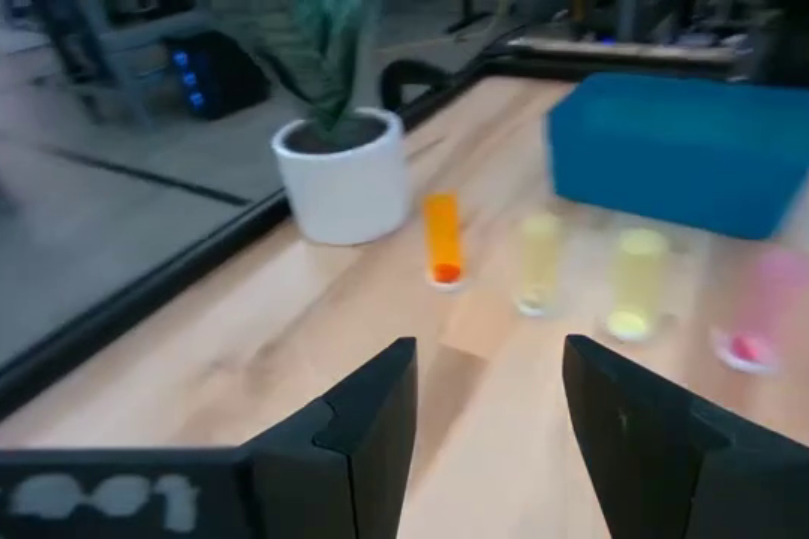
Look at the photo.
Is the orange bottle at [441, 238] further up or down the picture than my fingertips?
up

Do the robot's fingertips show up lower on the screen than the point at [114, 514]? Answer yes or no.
no

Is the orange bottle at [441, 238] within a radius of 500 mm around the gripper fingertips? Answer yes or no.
yes

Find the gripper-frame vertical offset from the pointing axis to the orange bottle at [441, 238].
31 mm down

